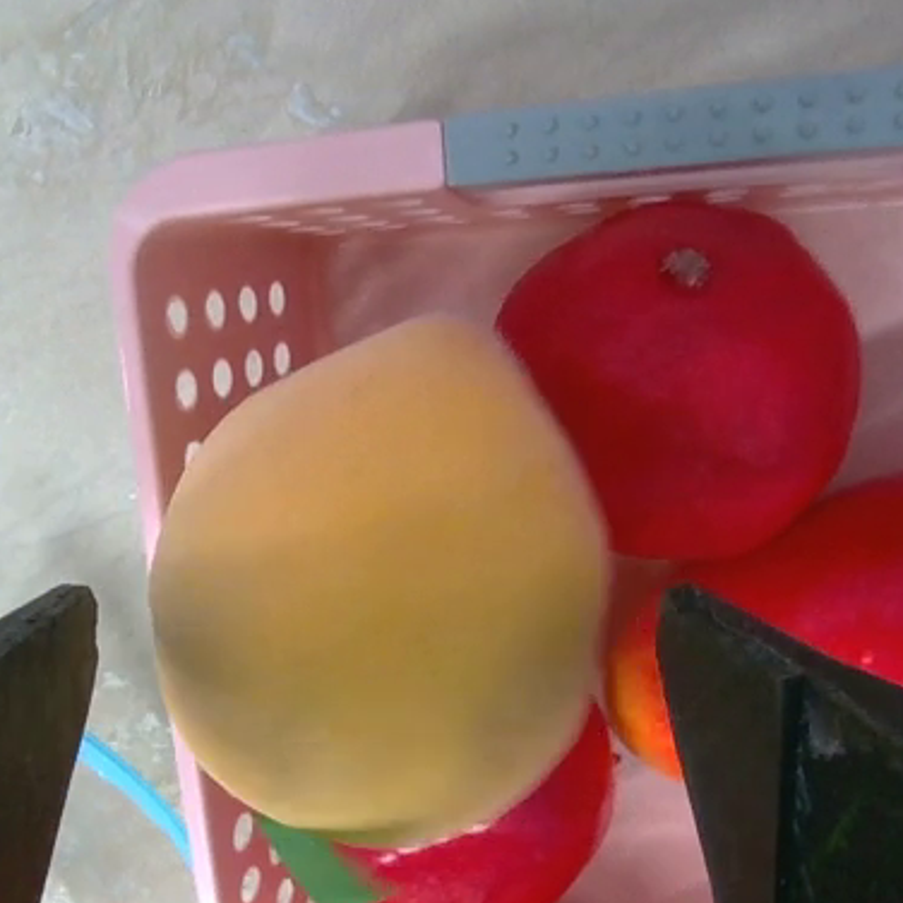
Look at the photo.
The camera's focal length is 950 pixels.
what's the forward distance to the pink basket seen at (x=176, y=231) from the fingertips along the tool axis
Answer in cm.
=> about 6.9 cm
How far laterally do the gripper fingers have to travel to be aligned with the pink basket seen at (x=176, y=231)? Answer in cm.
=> left: 3.8 cm
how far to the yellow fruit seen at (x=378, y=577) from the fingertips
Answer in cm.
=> about 0.5 cm
